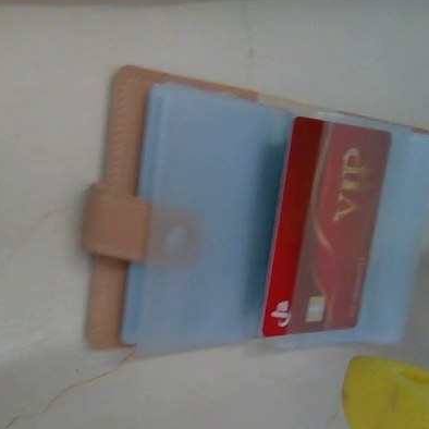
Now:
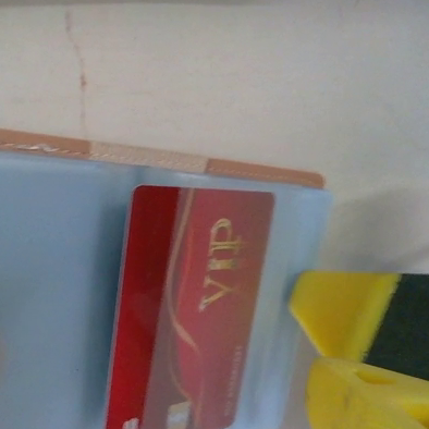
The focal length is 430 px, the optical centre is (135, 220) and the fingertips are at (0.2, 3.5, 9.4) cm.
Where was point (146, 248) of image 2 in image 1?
[300, 165]
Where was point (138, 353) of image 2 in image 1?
[291, 247]
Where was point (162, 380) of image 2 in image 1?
[306, 274]
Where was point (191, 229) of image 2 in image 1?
[330, 154]
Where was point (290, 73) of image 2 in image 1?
[401, 48]
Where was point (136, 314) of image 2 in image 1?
[291, 216]
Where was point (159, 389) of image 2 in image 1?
[304, 280]
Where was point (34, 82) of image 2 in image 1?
[222, 51]
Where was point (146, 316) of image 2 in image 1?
[297, 219]
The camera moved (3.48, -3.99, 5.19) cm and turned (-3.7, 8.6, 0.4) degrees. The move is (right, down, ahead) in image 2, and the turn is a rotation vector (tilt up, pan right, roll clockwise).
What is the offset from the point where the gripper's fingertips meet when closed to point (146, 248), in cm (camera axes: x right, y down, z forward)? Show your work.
Same point in image 1: (300, 165)
Lens distortion: small
Without the rotation = (300, 165) rotated by (3.7, -8.6, -0.4) degrees = (230, 139)
Parallax in y = 139 - 248 = -109 px
Pixels from centre = 139 - 220 = -81 px
Depth = (focal length × move down - pixels from centre × move ahead) / parallax = (430 × (-3.99) - (-81) × 5.19) / (-109) = (-1715.7 - (-420.39)) / (-109) = -1295.31 / (-109) = 11.9 cm
Right of the camera = (x - centre x) × depth / focal length = (146 - 135) × 11.9 / 430 = 0.3 cm
Down from the camera = (y - centre y) × depth / focal length = (248 - 220) × 11.9 / 430 = 0.8 cm
From the fingertips = (right, down, depth) - fingertips = (0.3, 0.8, 11.9) - (0.2, 3.5, 9.4) = (0.1, -2.7, 2.5) cm
Would the fingertips close on that exact spot? no
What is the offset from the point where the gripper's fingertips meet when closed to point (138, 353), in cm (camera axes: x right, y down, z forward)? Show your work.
Same point in image 1: (291, 247)
Lens distortion: small
Without the rotation = (291, 247) rotated by (3.7, -8.6, -0.4) degrees = (221, 218)
Parallax in y = 218 - 353 = -135 px
Pixels from centre = 218 - 220 = -2 px
Depth = (focal length × move down - pixels from centre × move ahead) / parallax = (430 × (-3.99) - (-2) × 5.19) / (-135) = (-1715.7 - (-10.38)) / (-135) = -1705.32 / (-135) = 12.6 cm
Right of the camera = (x - centre x) × depth / focal length = (138 - 135) × 12.6 / 430 = 0.1 cm
Down from the camera = (y - centre y) × depth / focal length = (353 - 220) × 12.6 / 430 = 3.9 cm
From the fingertips = (right, down, depth) - fingertips = (0.1, 3.9, 12.6) - (0.2, 3.5, 9.4) = (-0.1, 0.4, 3.2) cm
Would the fingertips close on that exact spot? no
